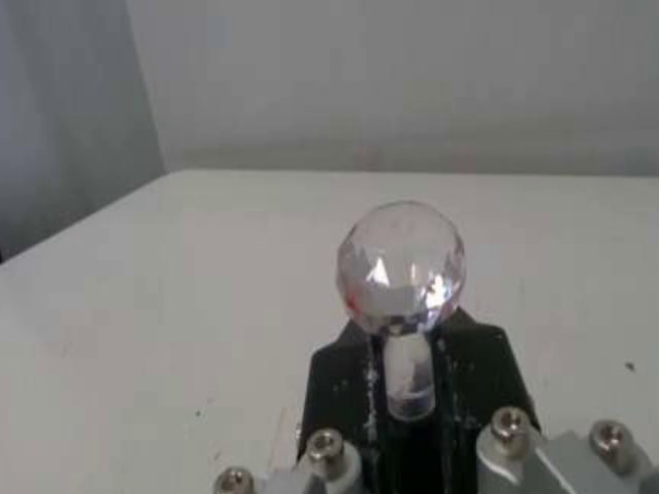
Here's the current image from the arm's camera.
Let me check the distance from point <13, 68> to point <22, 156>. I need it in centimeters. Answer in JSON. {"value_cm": 10.4}
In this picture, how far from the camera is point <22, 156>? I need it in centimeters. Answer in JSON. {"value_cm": 79.4}
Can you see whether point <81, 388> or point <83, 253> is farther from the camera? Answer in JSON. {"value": "point <83, 253>"}
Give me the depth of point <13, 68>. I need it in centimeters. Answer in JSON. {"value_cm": 73.7}
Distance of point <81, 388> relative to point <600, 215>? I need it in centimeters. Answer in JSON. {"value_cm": 31.0}
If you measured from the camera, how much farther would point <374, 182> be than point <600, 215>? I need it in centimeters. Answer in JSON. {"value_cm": 12.3}
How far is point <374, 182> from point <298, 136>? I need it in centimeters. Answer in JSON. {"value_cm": 9.4}
